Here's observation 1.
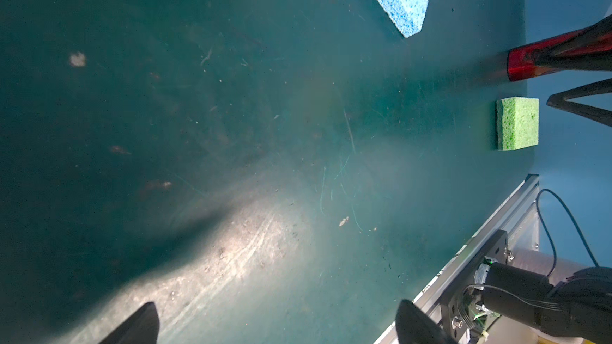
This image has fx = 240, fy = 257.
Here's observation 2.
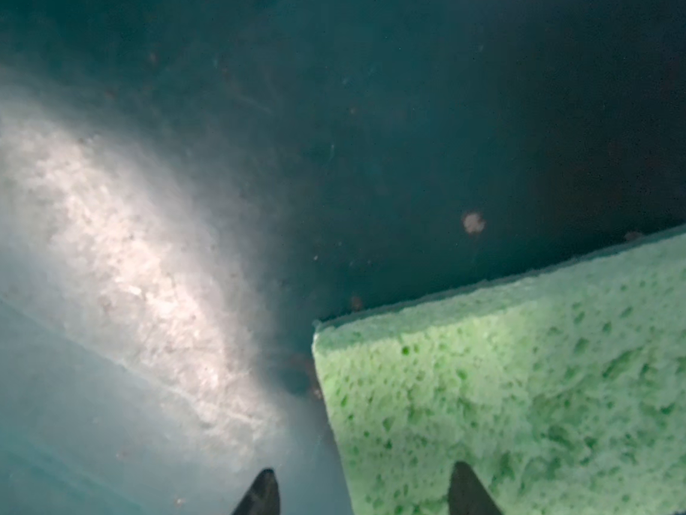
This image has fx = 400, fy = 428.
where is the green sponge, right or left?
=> right
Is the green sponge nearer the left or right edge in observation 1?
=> right
